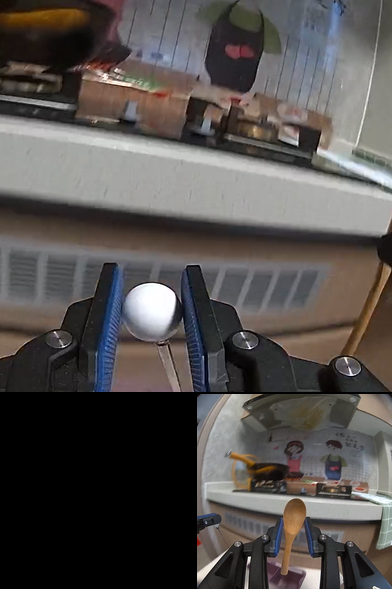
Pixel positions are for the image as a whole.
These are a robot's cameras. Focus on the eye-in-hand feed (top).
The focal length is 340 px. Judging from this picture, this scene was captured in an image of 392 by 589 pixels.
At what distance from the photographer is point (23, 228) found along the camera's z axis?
0.935ft

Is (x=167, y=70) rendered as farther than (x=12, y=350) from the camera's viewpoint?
Yes

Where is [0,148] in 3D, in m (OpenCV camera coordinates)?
(-0.150, -0.037, 0.232)

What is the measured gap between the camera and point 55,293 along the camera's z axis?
1.034 feet

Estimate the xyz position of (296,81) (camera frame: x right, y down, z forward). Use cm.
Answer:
(31.1, -33.8, 96.5)

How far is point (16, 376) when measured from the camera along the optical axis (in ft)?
0.198

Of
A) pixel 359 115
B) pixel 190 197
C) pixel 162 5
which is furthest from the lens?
pixel 359 115

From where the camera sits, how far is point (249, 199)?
0.324m

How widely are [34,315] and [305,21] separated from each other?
101.6 cm

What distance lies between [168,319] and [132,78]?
2.582 feet

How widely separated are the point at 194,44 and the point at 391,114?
0.679 m

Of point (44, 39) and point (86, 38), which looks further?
point (86, 38)

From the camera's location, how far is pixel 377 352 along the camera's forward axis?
590mm

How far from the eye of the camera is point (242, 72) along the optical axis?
2.954ft

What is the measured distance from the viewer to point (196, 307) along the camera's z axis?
0.323 feet

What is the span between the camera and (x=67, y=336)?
0.256 feet

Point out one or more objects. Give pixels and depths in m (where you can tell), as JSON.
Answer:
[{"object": "wooden spoon", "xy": [379, 280]}, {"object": "yellow handle", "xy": [14, 24], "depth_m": 0.352}]

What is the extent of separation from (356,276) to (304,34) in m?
0.760
